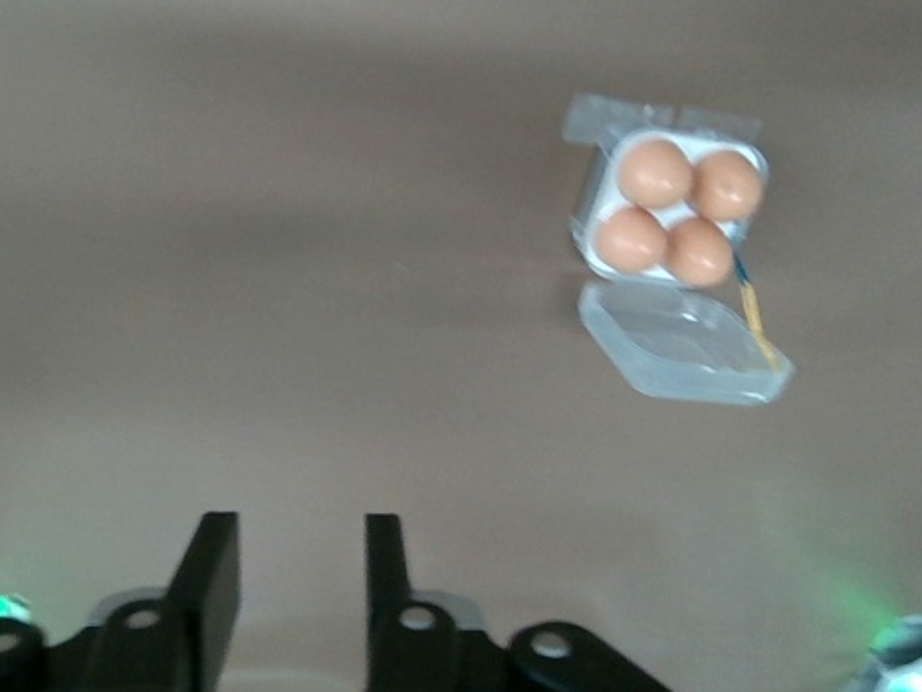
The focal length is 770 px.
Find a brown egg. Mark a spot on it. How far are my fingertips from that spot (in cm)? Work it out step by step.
Where the fingertips would meet: at (300, 558), depth ≈ 16.4 cm
Brown egg: at (728, 181), depth ≈ 45.8 cm
Ahead = object depth - fingertip depth = 45.8 - 16.4 = 29.4 cm
Right of the fingertips ≈ 23.8 cm
Down from the fingertips ≈ -11.4 cm
Straight-line distance = sqrt(ahead^2 + right^2 + down^2) = sqrt(29.4^2 + 23.8^2 + (-11.4)^2) = 39.5 cm
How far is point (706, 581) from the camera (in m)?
0.704
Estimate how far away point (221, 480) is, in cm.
59.1
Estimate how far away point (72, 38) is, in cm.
43.2
